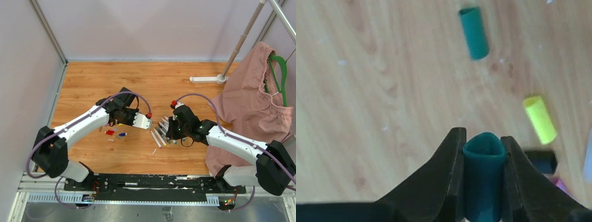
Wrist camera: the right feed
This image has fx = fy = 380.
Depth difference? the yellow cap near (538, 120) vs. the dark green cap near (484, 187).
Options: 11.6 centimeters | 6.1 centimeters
11.6 centimeters
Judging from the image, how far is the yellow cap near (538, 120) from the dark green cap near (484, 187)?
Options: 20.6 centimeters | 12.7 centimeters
12.7 centimeters
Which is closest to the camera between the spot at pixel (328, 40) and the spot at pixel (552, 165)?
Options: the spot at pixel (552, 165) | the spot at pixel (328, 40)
the spot at pixel (552, 165)
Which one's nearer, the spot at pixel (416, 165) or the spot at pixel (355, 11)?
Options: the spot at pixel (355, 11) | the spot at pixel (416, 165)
the spot at pixel (355, 11)
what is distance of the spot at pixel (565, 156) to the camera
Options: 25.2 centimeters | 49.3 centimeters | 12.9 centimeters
25.2 centimeters
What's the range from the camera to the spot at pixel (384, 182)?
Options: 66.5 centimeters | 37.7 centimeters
37.7 centimeters
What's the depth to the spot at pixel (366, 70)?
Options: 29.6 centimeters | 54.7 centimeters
29.6 centimeters
